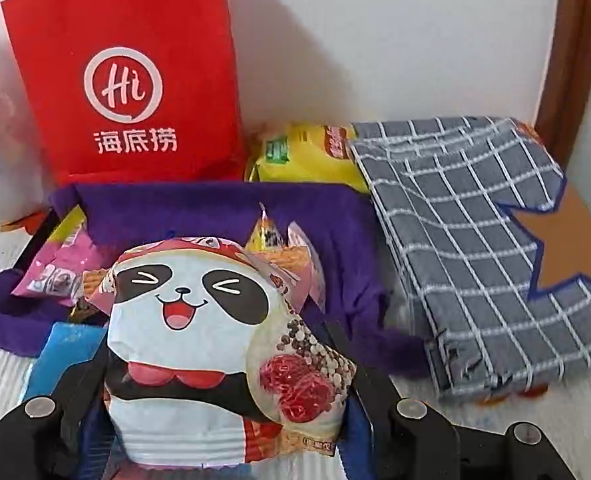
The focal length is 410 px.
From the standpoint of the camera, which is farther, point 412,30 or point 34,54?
point 412,30

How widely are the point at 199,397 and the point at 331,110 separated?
491 mm

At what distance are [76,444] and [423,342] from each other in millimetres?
291

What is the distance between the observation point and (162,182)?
435 millimetres

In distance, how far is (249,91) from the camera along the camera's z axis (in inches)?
19.26

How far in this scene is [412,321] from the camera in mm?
324

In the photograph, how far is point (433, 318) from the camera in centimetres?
29.4

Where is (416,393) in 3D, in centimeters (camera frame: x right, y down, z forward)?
(9.6, 11.6, 29.1)

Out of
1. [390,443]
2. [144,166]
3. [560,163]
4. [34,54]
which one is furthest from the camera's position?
[560,163]

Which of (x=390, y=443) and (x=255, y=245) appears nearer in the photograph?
(x=390, y=443)

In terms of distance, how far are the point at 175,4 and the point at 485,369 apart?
385mm

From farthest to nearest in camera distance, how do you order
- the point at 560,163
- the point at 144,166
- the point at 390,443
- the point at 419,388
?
the point at 560,163, the point at 144,166, the point at 419,388, the point at 390,443

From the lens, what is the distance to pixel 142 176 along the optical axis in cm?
43.2

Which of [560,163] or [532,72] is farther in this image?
[560,163]

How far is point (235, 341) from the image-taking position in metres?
0.078

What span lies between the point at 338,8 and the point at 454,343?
37.9 cm

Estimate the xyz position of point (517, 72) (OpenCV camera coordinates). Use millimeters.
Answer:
(330, -230, 494)

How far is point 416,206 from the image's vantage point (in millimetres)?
390

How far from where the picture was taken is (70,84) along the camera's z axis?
1.143 feet

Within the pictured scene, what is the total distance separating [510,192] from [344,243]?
0.216 m

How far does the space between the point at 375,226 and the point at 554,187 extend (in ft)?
0.763

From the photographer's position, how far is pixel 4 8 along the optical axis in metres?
0.276

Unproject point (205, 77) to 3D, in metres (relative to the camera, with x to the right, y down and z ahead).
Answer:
(-0.082, -0.154, 0.359)
